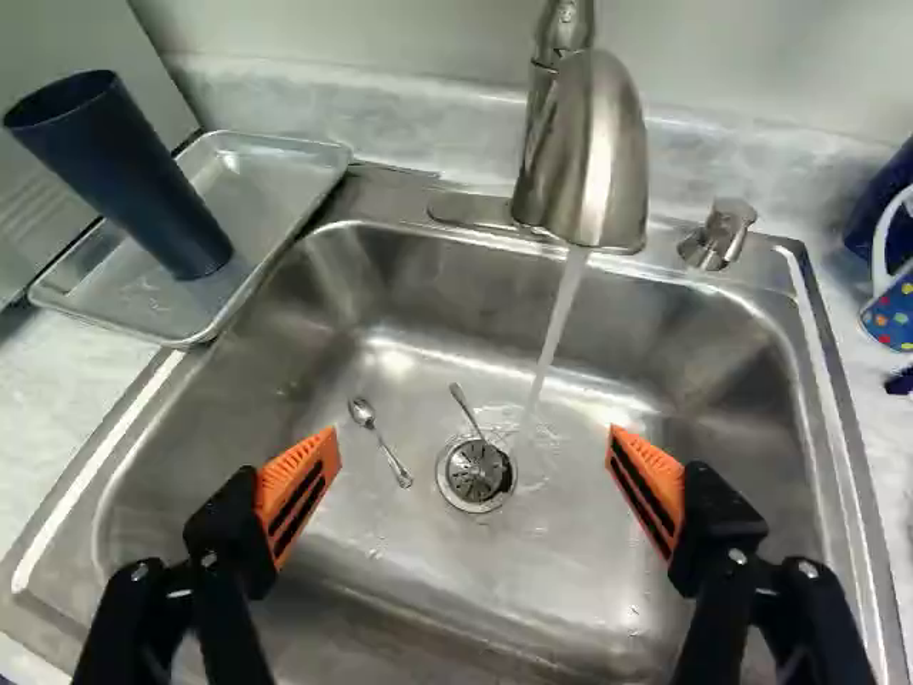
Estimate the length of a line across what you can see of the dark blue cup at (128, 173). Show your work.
True size ≈ 8.0 cm
Edges: (96, 211), (159, 139)
Apparent size = √((159 - 96)² + (211 - 139)²) = 96 px
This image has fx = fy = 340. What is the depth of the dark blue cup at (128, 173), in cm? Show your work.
Depth = focal length · true size / apparent size = 340 · 8.0 / 96 = 28.3 cm
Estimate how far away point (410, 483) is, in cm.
46.7
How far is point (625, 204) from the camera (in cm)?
14.9
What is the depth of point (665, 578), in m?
0.389
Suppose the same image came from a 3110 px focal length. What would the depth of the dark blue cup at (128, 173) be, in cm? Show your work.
Depth = focal length · true size / apparent size = 3110 · 8.0 / 96 = 259.2 cm
